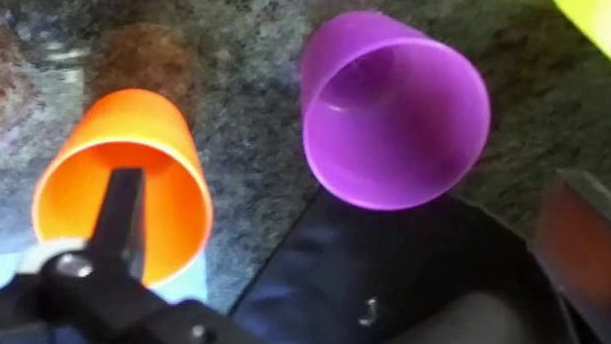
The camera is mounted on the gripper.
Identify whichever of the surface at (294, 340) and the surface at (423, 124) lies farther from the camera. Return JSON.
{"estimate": "surface at (294, 340)"}
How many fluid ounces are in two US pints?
Two US pints make 32 US fluid ounces.
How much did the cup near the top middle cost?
I can't tell what that cup cost from a photo.
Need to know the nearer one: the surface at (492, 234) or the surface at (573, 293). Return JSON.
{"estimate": "surface at (573, 293)"}
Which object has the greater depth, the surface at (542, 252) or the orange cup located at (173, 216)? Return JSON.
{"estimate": "orange cup located at (173, 216)"}
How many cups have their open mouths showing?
Two cups have their open mouths showing.
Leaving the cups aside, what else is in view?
A mottled dark surface, black gripper parts, a yellow-green object at the corner, a light blue patch and a blurry reddish-brown object
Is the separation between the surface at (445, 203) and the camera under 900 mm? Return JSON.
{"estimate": true}
